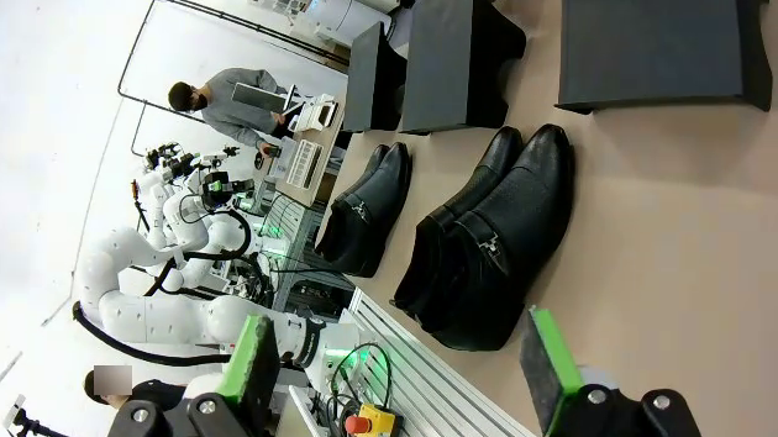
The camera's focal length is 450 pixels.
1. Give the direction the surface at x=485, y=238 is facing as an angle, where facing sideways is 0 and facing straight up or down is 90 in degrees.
42
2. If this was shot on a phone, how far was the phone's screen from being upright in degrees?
24
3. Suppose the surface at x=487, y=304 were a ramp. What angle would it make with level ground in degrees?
79
